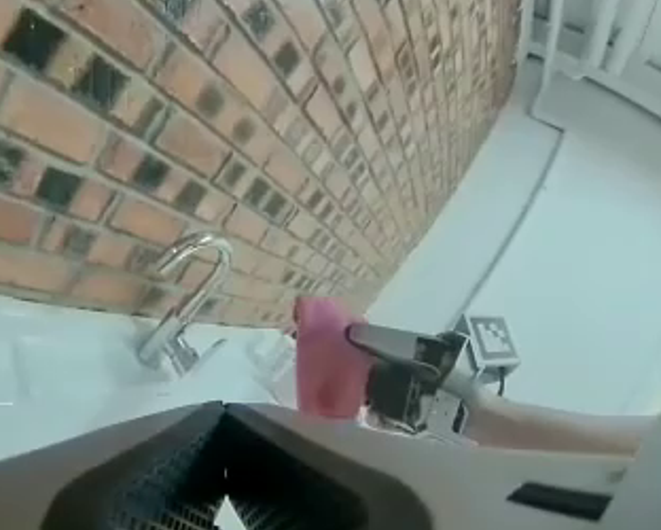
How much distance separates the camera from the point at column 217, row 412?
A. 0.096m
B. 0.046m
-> A. 0.096m
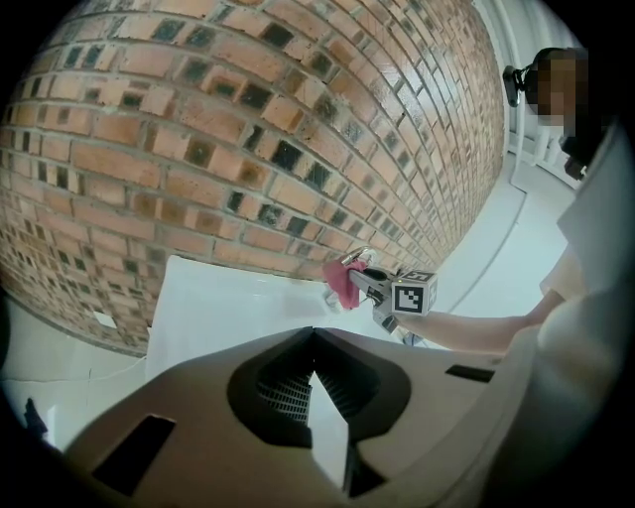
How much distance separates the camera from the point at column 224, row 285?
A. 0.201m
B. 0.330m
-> B. 0.330m
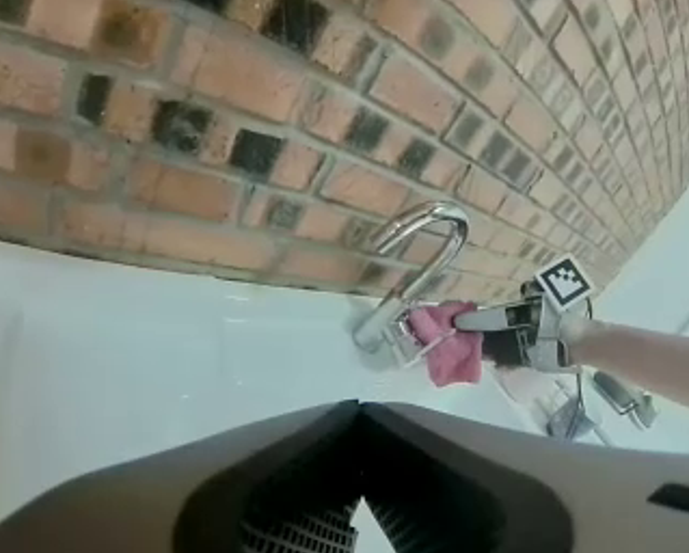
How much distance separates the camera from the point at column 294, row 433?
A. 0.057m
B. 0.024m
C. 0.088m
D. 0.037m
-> C. 0.088m
